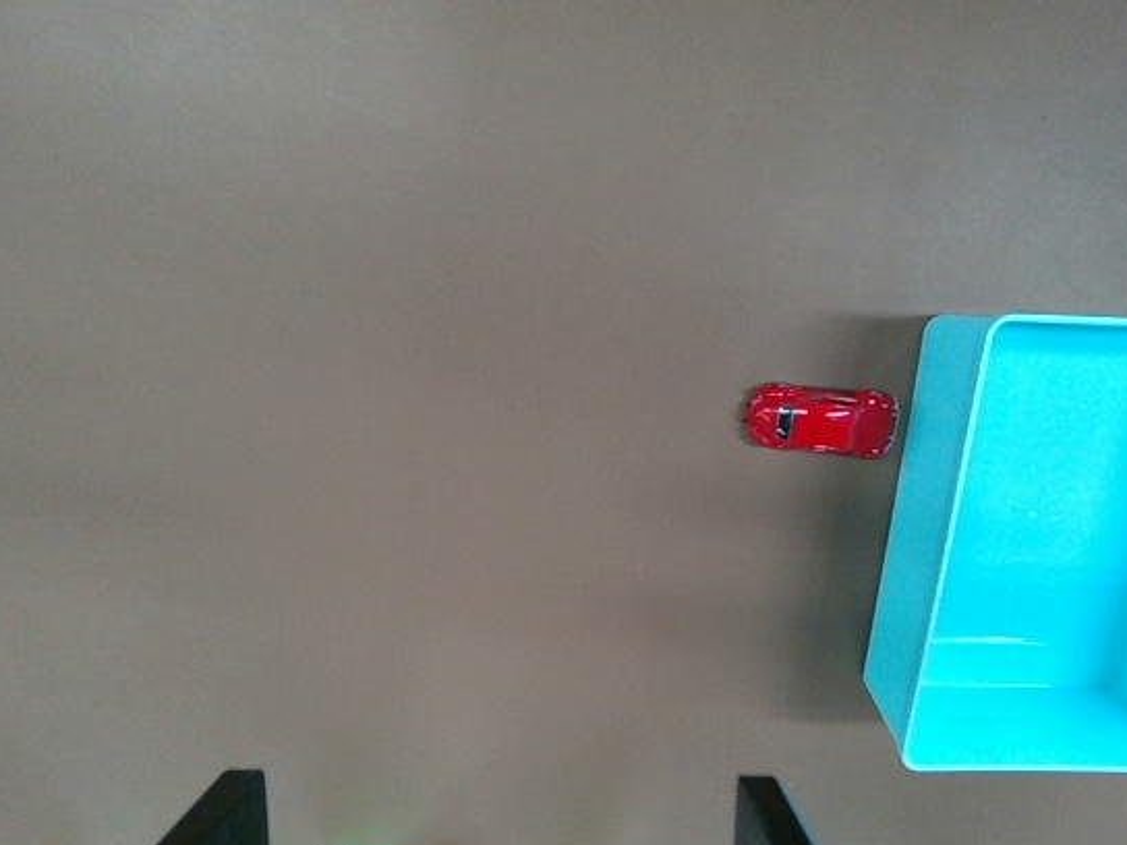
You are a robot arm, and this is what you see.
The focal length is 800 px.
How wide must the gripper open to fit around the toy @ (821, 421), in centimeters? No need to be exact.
5
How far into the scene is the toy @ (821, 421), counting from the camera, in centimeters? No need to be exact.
56
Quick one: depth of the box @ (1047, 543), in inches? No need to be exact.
25
